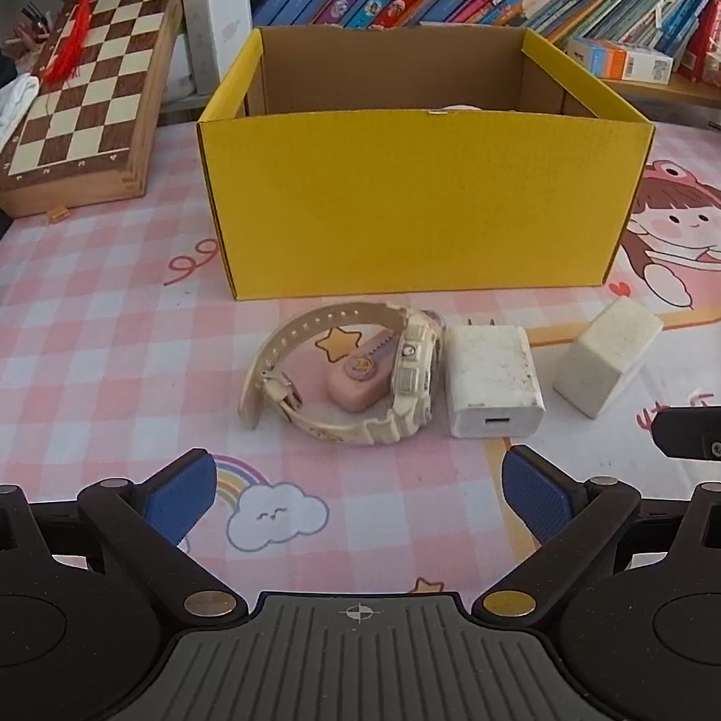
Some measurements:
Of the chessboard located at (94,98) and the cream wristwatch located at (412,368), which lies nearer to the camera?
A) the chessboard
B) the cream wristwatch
B
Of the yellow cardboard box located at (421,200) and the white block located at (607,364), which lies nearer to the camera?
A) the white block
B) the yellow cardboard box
A
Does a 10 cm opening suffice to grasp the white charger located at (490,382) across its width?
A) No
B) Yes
B
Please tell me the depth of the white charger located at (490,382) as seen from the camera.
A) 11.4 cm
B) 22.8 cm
B
